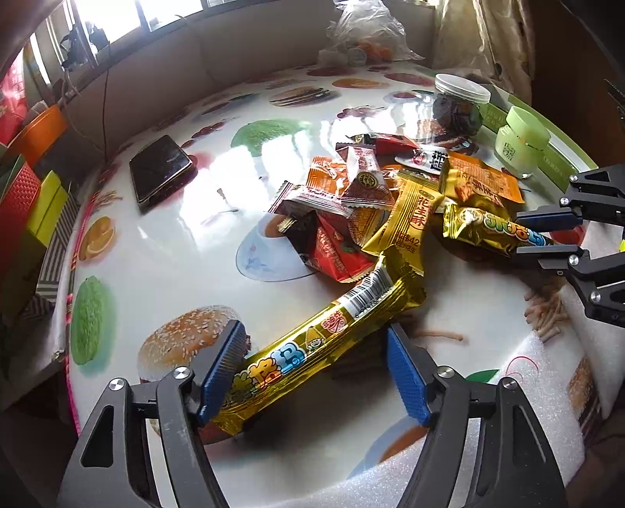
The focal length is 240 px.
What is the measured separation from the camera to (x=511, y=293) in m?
0.12

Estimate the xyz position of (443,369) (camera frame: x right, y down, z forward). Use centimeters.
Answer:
(4.9, 3.9, 7.2)

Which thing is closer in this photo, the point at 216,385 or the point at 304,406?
the point at 216,385

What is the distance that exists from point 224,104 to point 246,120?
0.402 ft

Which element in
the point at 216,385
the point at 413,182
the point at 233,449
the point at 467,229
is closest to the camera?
the point at 216,385

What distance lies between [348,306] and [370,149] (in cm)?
12.5

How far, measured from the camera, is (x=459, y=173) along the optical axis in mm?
163

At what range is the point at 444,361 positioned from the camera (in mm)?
108

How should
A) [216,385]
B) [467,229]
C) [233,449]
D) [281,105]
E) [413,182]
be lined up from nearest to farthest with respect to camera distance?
[216,385] → [233,449] → [467,229] → [413,182] → [281,105]

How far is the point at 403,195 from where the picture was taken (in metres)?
0.14

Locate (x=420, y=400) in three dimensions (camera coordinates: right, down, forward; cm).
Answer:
(3.7, 4.6, 6.5)

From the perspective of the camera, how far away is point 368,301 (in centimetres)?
10.9

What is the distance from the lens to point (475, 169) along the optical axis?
166 millimetres

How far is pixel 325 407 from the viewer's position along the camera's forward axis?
0.348ft

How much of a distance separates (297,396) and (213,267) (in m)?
0.10

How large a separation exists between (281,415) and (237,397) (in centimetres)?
3.1

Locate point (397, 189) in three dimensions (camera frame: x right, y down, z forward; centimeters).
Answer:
(5.9, -4.9, 15.0)

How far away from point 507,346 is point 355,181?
0.14 meters

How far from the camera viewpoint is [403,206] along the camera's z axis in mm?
136

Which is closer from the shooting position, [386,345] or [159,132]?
[386,345]

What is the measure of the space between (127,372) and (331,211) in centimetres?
18.1

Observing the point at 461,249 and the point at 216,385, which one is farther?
the point at 461,249

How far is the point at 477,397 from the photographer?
0.06 metres
